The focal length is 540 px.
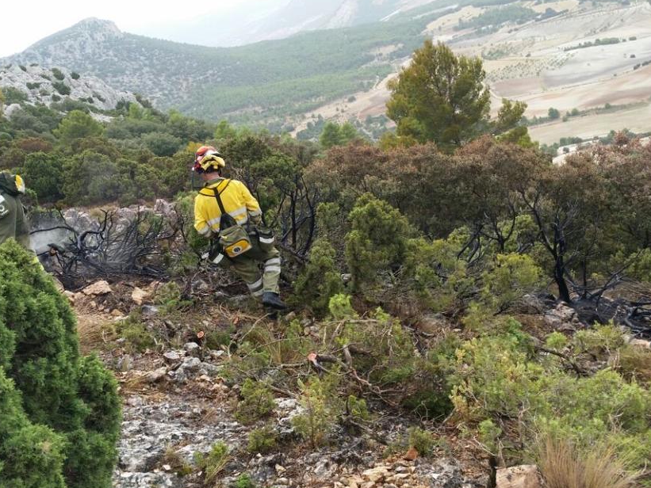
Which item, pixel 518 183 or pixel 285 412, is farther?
pixel 518 183

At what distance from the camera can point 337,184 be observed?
35.6 ft

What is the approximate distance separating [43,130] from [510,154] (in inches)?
1212

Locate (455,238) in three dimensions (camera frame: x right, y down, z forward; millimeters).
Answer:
(1743, -70, 7382)

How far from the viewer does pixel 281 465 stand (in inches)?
126

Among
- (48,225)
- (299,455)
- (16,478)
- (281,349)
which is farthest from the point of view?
(48,225)

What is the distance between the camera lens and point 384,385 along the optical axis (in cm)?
396

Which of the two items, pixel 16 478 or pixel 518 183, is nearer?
pixel 16 478

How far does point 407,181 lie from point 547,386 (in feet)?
26.7

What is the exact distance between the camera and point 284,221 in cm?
731

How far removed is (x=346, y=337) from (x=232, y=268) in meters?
2.10

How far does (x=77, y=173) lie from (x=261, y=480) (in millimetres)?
15058

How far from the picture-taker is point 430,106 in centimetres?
1878

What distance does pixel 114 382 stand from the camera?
8.19ft

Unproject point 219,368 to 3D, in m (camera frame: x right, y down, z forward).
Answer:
(-0.88, 1.03, 4.44)

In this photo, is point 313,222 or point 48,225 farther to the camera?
point 48,225

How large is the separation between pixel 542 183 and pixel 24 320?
10531 millimetres

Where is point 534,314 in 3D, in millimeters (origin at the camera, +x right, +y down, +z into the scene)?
(2538, 854, 6713)

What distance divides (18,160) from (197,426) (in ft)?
56.4

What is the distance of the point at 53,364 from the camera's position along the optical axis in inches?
87.9

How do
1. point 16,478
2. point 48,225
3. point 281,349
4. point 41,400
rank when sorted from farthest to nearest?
point 48,225
point 281,349
point 41,400
point 16,478

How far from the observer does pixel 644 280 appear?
833 cm

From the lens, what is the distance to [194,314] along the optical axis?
555 centimetres
